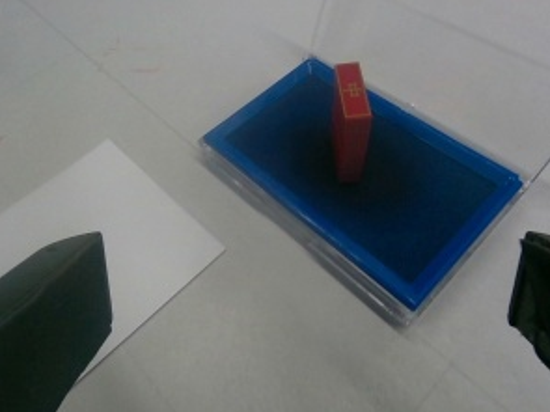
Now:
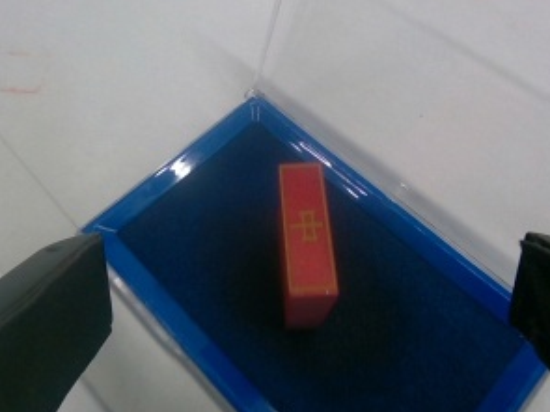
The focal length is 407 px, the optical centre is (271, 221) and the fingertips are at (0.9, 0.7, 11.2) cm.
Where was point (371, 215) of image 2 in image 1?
[391, 120]
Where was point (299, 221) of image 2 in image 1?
[348, 88]
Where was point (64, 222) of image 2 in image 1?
[183, 143]
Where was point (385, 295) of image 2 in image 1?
[402, 164]
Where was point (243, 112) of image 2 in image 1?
[302, 68]
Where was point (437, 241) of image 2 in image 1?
[437, 133]
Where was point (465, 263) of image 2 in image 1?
[457, 145]
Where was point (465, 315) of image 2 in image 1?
[457, 174]
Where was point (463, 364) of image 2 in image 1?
[456, 199]
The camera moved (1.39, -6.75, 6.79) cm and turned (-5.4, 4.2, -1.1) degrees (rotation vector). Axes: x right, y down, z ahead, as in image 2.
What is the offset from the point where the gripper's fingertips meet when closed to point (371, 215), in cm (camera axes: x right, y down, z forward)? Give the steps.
In image 1: (391, 120)
Lens distortion: small
Corrected for the turn = (391, 120) rotated by (5.4, -4.2, 1.1) degrees = (364, 83)
Disparity in y = 83 - 215 = -132 px
Pixels from centre = 83 - 221 = -138 px
Depth = (focal length · move down - pixels from centre · move ahead) / disparity = (407 · (-6.75) - (-138) · 6.79) / (-132) = (-2747.25 - (-937.02)) / (-132) = -1810.23 / (-132) = 13.7 cm
Right of the camera = (x - centre x) · depth / focal length = (371 - 271) · 13.7 / 407 = 3.4 cm
Down from the camera = (y - centre y) · depth / focal length = (215 - 221) · 13.7 / 407 = -0.2 cm
From the fingertips = (right, down, depth) - fingertips = (3.4, -0.2, 13.7) - (0.9, 0.7, 11.2) = (2.5, -0.9, 2.5) cm
Between the fingers? no
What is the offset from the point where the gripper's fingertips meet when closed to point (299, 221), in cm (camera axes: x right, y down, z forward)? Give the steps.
In image 1: (348, 88)
Lens distortion: small
Corrected for the turn = (348, 88) rotated by (5.4, -4.2, 1.1) degrees = (323, 47)
Disparity in y = 47 - 221 = -174 px
Pixels from centre = 47 - 221 = -174 px
Depth = (focal length · move down - pixels from centre · move ahead) / disparity = (407 · (-6.75) - (-174) · 6.79) / (-174) = (-2747.25 - (-1181.46)) / (-174) = -1565.79 / (-174) = 9.0 cm
Right of the camera = (x - centre x) · depth / focal length = (299 - 271) · 9.0 / 407 = 0.6 cm
Down from the camera = (y - centre y) · depth / focal length = (221 - 221) · 9.0 / 407 = 0.0 cm
From the fingertips = (right, down, depth) - fingertips = (0.6, 0.0, 9.0) - (0.9, 0.7, 11.2) = (-0.3, -0.7, -2.2) cm
Between the fingers? maybe
